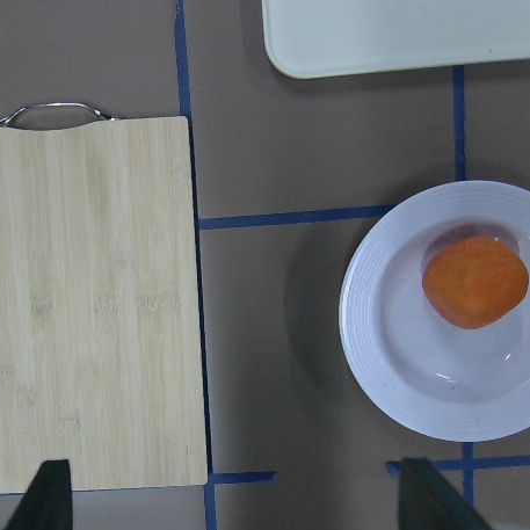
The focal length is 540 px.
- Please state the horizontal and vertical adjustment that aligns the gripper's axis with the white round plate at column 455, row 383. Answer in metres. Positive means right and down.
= (+0.222, +0.070)
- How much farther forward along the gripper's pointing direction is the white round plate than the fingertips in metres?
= 0.314
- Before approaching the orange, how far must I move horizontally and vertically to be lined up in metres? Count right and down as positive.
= (+0.207, -0.028)
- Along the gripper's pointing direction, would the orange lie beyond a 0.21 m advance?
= yes
